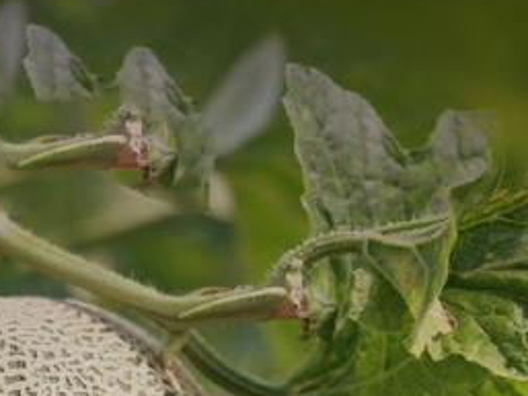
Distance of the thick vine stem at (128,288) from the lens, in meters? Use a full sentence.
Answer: In this image, the depth of the thick vine stem at (128,288) is roughly 0.489 meters.
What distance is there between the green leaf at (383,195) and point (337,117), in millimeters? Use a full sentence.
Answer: Measured point to point, the green leaf at (383,195) and point (337,117) are 21 millimeters apart.
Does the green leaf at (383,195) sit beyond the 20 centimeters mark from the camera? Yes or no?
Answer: Yes.
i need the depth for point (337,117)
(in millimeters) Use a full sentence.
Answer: Point (337,117) appears at a camera distance of 466 millimeters.
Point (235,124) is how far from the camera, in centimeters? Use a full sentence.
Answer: Point (235,124) appears at a camera distance of 70.8 centimeters.
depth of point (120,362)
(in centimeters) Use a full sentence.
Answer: From where the picture was taken, point (120,362) is about 48.3 centimeters away.
